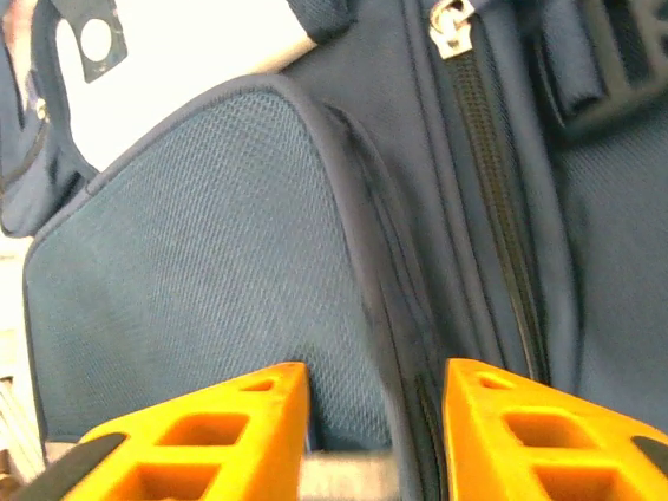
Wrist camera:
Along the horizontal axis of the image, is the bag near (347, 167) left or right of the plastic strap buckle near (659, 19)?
Left
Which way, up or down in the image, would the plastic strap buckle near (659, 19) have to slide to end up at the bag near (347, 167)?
Down
